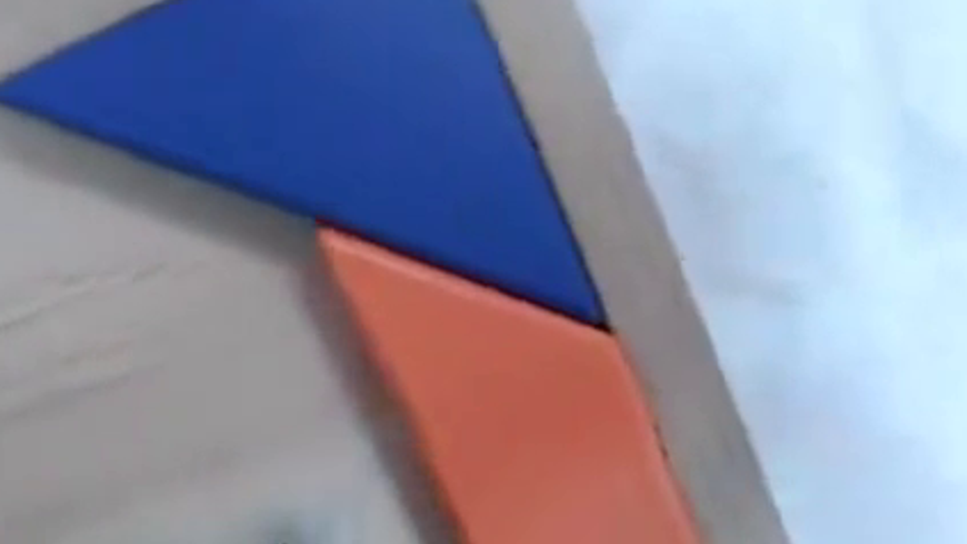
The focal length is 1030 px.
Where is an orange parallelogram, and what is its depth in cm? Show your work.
Location: (547, 442)
Endpoints: (445, 510), (652, 411)
Size in pixels = sqrt((652 - 445)^2 + (510 - 411)^2) = 229 px
Actual size ≈ 2.6 cm
Distance from the camera = focal length * actual size / size in pixels = 1030 * 2.6 / 229 = 11.7 cm
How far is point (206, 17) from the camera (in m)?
0.107
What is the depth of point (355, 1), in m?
0.106
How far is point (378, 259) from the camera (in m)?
0.112
